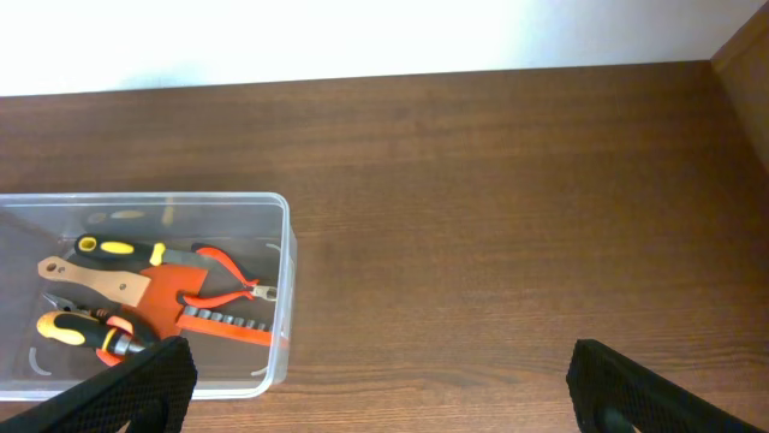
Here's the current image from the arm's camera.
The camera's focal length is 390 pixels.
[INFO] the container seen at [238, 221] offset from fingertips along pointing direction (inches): 12
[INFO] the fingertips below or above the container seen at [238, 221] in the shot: below
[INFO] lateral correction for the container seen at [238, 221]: left
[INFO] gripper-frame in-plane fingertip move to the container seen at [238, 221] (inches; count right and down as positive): (-6, 5)
